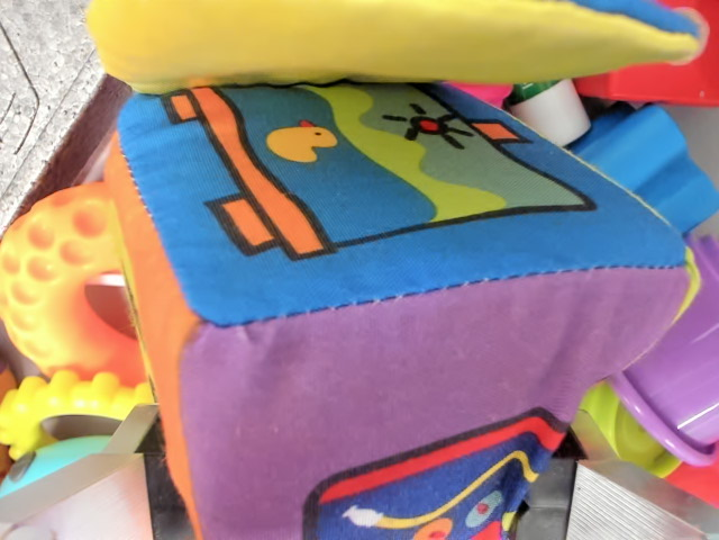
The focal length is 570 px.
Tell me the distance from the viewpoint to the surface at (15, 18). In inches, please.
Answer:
5.8 inches.
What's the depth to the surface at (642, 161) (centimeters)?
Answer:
14.6 centimeters.
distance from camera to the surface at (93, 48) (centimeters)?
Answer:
14.8 centimeters.
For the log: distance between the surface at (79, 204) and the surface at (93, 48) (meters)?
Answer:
0.041 meters.
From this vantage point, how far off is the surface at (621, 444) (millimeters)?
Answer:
156 millimeters.
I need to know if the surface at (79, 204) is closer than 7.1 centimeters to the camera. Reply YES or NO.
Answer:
NO.
